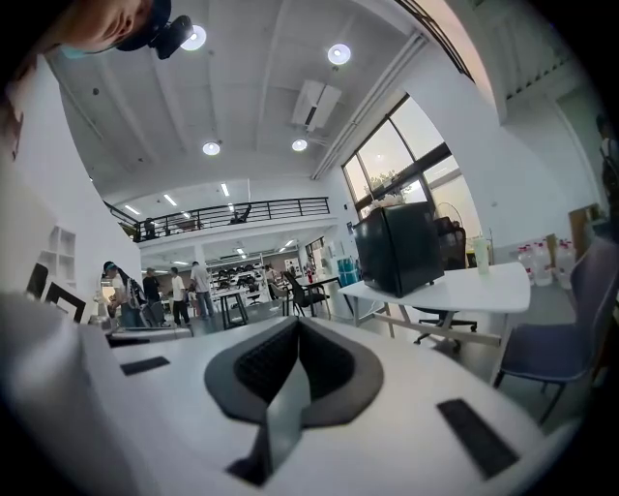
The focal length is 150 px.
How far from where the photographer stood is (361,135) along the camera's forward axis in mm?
4060

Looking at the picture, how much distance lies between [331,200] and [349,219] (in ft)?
4.758

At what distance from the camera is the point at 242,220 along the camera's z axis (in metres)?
5.372

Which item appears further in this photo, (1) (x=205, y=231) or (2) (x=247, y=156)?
(2) (x=247, y=156)

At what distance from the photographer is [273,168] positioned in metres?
5.872

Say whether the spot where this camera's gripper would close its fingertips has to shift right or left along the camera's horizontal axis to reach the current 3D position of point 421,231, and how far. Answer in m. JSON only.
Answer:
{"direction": "right", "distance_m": 0.705}

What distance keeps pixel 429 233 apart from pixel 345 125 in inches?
193.06

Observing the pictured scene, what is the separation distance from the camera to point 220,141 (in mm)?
4295

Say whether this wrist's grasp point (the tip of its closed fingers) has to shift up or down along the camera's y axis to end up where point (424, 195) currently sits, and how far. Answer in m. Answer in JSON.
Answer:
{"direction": "up", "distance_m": 1.312}

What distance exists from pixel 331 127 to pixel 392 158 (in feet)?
8.995

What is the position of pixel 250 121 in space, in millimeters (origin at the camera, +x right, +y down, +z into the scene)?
(-1780, -4368, 4104)

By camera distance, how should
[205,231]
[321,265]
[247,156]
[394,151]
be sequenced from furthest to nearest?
[321,265], [247,156], [205,231], [394,151]

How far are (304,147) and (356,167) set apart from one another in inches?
81.36

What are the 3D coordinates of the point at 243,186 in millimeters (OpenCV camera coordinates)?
(-2578, -2652, 6094)

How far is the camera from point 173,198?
221.67 inches

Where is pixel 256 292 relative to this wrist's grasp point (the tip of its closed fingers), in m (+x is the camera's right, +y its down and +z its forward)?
(-1.650, 1.713, 5.176)

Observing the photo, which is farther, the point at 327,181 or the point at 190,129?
the point at 327,181

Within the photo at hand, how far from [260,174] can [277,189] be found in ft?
3.055

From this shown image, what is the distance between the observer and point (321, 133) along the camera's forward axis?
4.899 metres

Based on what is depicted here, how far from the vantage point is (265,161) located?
5765mm

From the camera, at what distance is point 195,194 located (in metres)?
5.901

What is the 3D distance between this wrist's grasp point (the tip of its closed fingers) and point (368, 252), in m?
0.944

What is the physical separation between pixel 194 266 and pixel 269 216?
3164mm

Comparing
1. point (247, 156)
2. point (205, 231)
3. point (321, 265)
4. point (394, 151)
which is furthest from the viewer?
point (321, 265)

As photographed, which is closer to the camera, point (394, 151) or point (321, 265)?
point (394, 151)

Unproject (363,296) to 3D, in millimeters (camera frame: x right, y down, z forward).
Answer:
(427, 351, 923)

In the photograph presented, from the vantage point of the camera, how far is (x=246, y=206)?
19.146 feet
